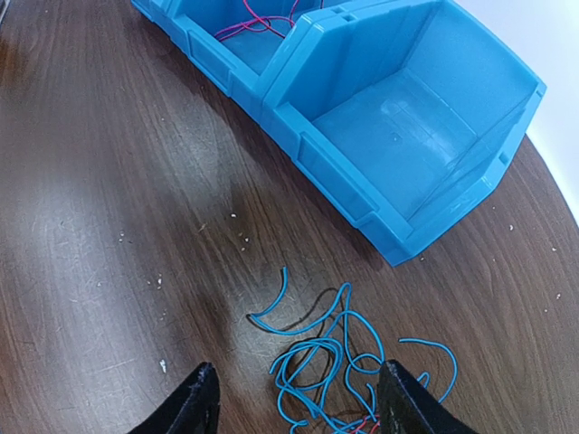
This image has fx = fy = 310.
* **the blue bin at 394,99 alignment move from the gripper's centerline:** 10.8 cm to the right, 7.9 cm up
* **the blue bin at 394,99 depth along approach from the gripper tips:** 27.2 cm
